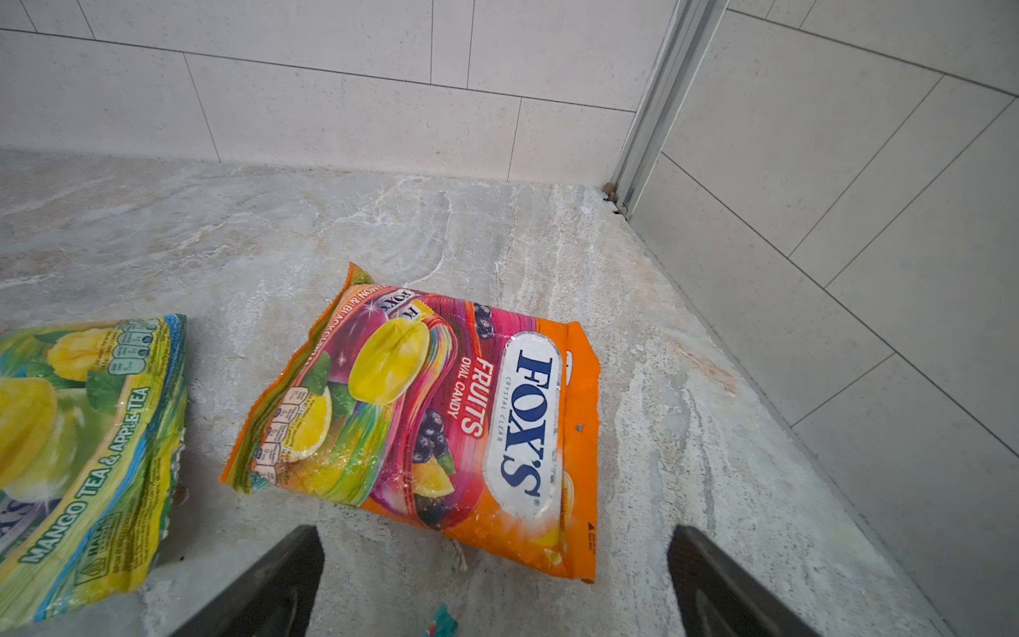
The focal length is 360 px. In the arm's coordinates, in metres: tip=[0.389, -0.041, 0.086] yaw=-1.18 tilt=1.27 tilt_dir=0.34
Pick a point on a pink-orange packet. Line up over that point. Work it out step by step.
Pink-orange packet: pixel (441, 420)
Where the gripper would land: (461, 615)
Error right in the picture ≈ -0.016 m
Error up in the picture ≈ 0.062 m
Picture right, in the arm's axes = (cos(yaw), sin(yaw)) = (cos(-1.18), sin(-1.18)) = (0.381, -0.925)
Picture up, in the arm's axes = (-sin(yaw), cos(yaw)) = (0.925, 0.381)
Move = error right × picture right + error up × picture up = -0.016 × (0.381, -0.925) + 0.062 × (0.925, 0.381) = (0.051, 0.038) m
New position = tip + move = (0.389, -0.041) + (0.051, 0.038) = (0.440, -0.003) m
Distance to move = √(0.051² + 0.038²) = 0.064 m
Lined up to begin with (within 0.02 m)? 0.064 ≥ 0.02, so no
